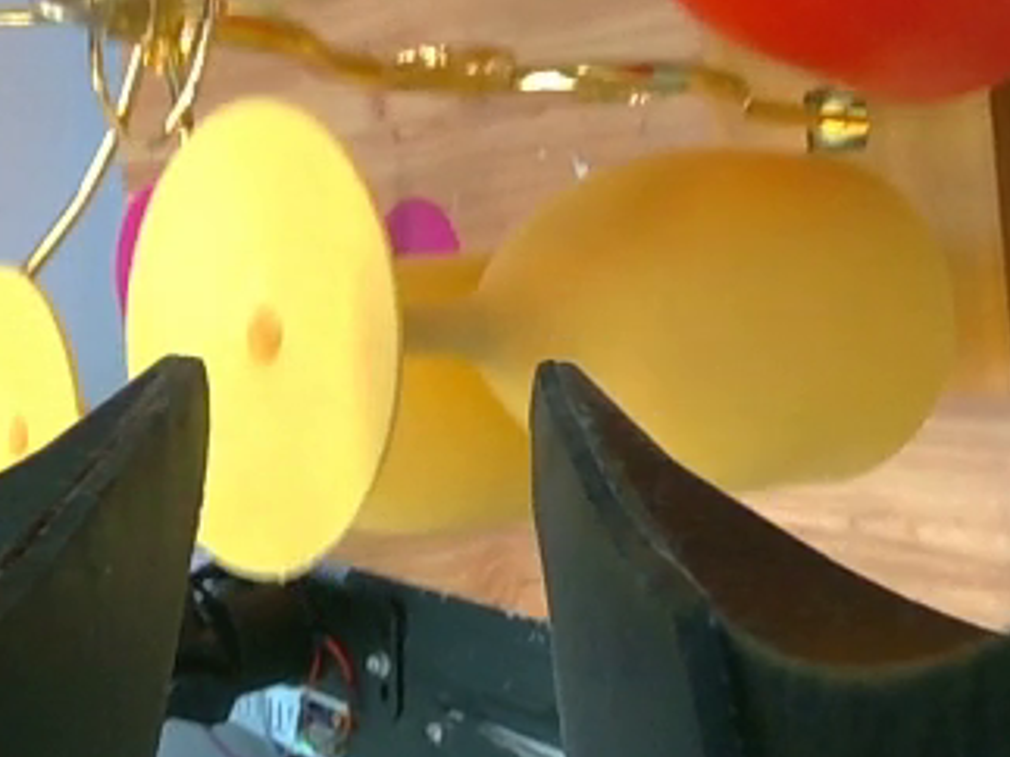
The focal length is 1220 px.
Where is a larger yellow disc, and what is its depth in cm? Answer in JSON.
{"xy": [264, 264], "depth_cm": 19.6}
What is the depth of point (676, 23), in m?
0.556
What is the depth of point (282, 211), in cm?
19.1
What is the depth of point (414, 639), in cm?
68.9
